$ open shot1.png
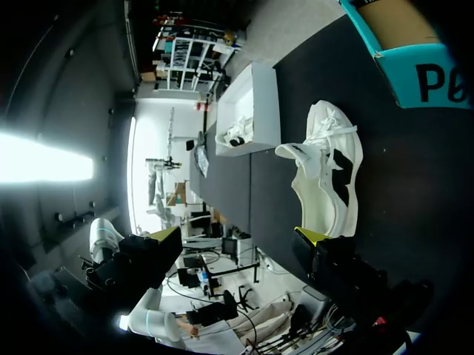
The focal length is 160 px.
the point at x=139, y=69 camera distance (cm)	319.8
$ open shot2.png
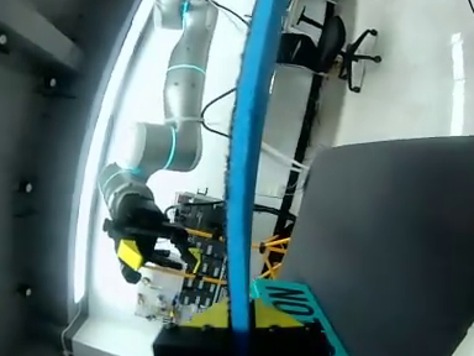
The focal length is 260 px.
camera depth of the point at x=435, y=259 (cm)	27.3
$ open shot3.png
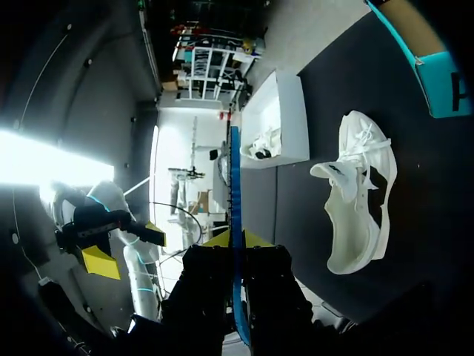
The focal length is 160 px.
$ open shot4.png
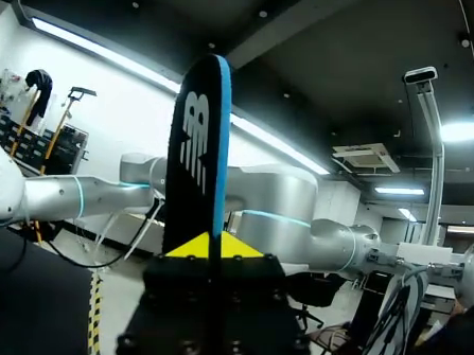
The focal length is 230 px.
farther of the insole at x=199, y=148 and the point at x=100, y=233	point at x=100, y=233
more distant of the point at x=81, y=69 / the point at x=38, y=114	point at x=81, y=69
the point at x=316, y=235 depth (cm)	38.7
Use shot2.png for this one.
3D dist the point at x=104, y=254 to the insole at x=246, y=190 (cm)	356.2
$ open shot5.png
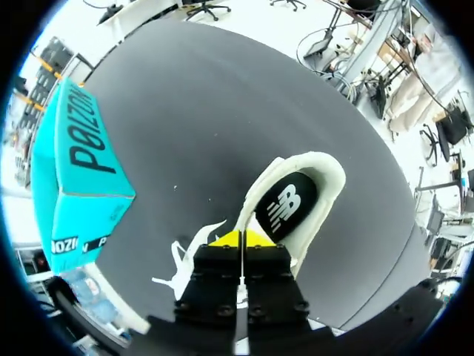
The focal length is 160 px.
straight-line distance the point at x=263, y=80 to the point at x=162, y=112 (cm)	20.1
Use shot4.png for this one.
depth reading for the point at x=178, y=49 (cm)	271.7
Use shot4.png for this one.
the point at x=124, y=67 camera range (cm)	258.8
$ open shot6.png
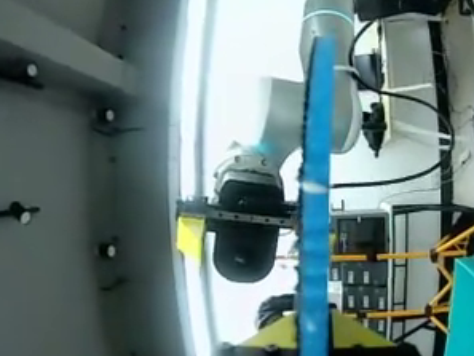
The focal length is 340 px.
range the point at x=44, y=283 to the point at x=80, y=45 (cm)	196.3
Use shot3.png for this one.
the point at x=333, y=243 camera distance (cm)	21.3
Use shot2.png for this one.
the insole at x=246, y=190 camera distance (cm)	7.6
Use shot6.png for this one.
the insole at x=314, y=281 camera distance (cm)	7.8
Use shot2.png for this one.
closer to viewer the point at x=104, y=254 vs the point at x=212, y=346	point at x=212, y=346
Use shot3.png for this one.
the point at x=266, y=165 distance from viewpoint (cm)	63.9
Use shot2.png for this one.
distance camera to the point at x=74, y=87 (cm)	259.3
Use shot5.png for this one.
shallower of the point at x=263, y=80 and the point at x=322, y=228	point at x=322, y=228
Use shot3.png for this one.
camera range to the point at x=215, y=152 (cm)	335.1
